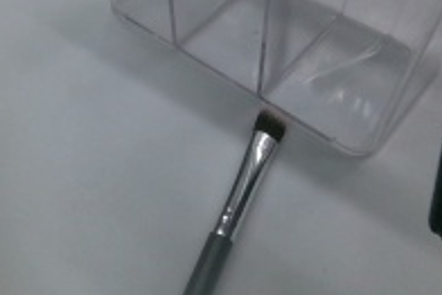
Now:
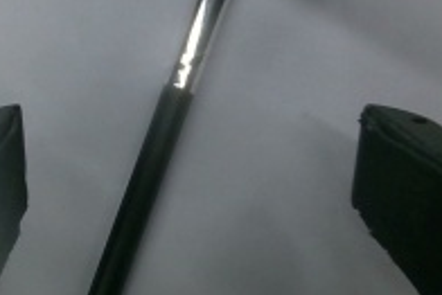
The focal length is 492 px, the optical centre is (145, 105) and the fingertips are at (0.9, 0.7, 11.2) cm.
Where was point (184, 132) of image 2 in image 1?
[224, 275]
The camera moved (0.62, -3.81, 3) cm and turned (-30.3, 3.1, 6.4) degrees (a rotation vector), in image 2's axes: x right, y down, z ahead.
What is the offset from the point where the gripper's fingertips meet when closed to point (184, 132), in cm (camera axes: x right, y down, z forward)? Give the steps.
Same point in image 1: (224, 275)
Lens distortion: small
With the camera's turn undone = (224, 275) rotated by (30.3, -3.1, -6.4) degrees = (197, -1)
Disparity in y = -1 − 132 = -133 px
Pixels from centre = -1 − 105 = -106 px
Depth = (focal length × move down − pixels from centre × move ahead) / disparity = (492 × (-3.81) − (-106) × 3) / (-133) = (-1874.52 − (-318)) / (-133) = -1556.52 / (-133) = 11.7 cm
Right of the camera = (x − centre x) × depth / focal length = (184 − 145) × 11.7 / 492 = 0.9 cm
Down from the camera = (y − centre y) × depth / focal length = (132 − 105) × 11.7 / 492 = 0.6 cm
From the fingertips = (right, down, depth) − fingertips = (0.9, 0.6, 11.7) − (0.9, 0.7, 11.2) = (0.0, -0.1, 0.5) cm
Between the fingers? yes
